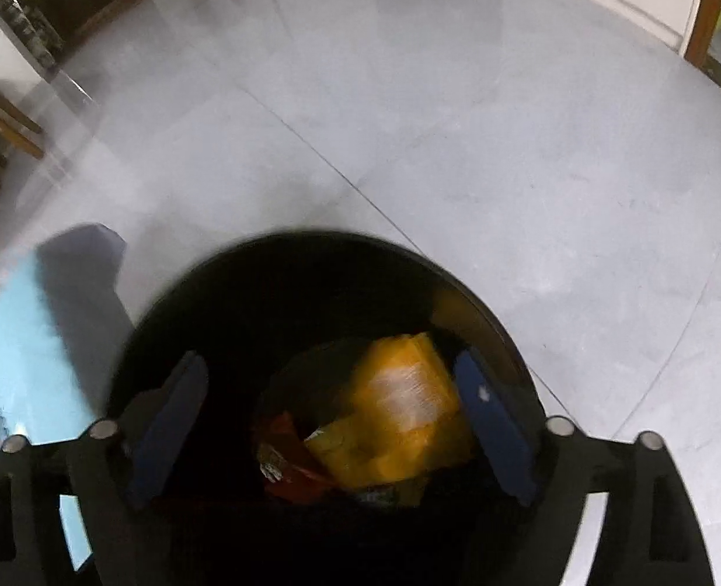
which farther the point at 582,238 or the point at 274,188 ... the point at 274,188
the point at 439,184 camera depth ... 58.4 centimetres
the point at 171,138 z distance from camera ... 80.3 centimetres
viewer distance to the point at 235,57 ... 90.5 centimetres
